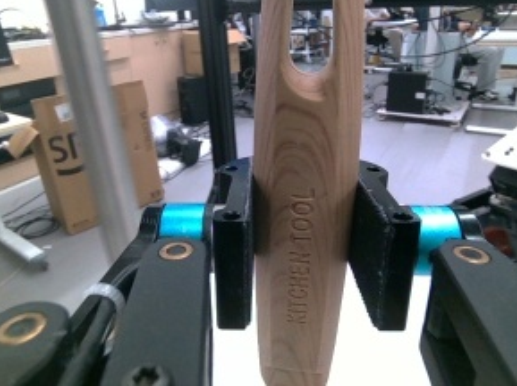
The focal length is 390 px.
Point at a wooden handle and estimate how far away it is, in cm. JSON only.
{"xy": [306, 138], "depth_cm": 8.6}
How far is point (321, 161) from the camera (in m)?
0.09
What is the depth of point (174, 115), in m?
3.52
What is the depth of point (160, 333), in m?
0.05
